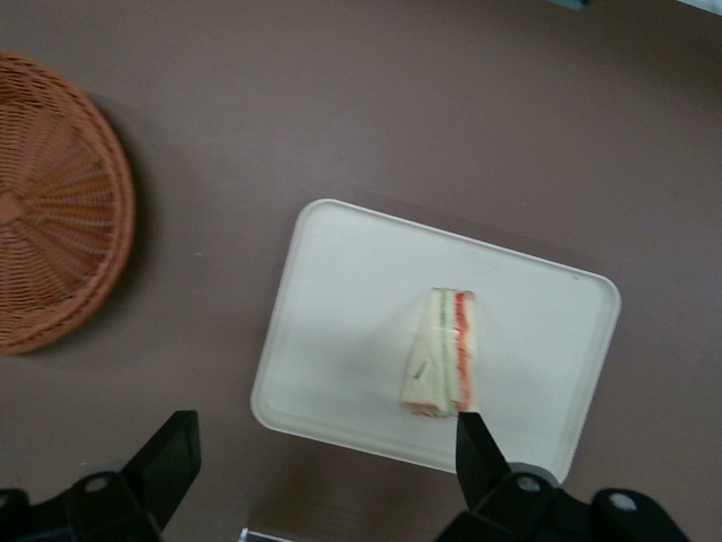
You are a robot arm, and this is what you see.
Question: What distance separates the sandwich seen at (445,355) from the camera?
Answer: 0.482 m

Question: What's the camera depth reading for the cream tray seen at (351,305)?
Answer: 0.489 m

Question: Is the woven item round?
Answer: Yes, the woven item looks round.

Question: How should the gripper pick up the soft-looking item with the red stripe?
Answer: Grip it gently across its narrow sides so it doesn't get squashed.

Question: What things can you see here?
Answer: A wicker basket, a white tray, a sandwich-like item and black gripper fingers.

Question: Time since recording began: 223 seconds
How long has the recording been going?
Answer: 223 seconds

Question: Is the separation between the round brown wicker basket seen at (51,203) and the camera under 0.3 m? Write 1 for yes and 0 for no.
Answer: 0

